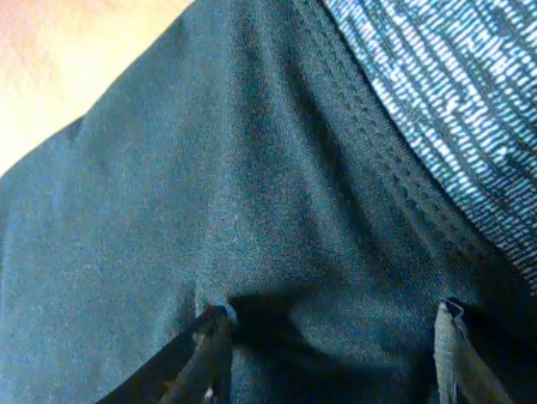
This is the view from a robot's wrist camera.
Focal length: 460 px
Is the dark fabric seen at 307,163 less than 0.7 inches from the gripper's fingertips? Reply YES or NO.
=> NO
